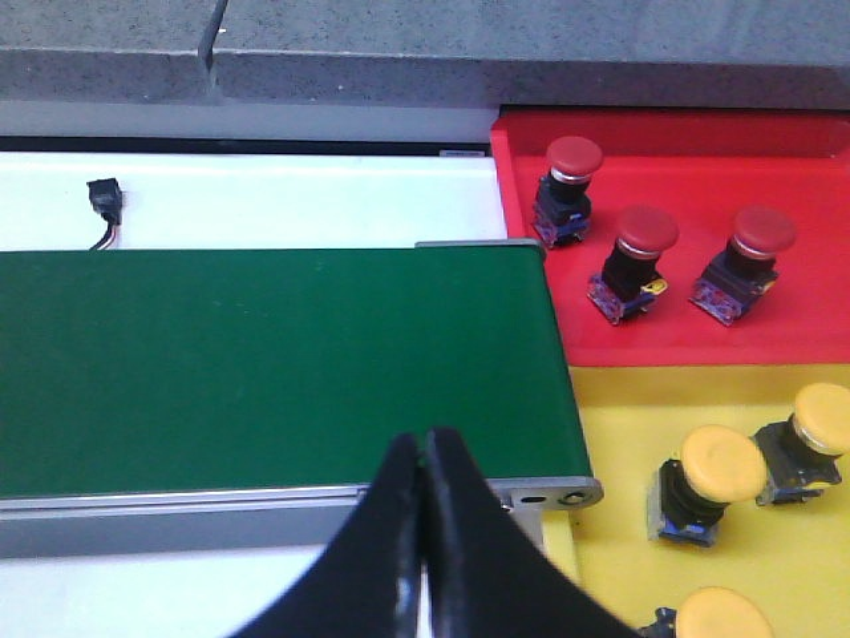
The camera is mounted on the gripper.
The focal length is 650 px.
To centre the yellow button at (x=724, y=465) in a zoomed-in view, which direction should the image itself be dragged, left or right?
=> left
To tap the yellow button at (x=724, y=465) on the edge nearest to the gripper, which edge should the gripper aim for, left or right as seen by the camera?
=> left
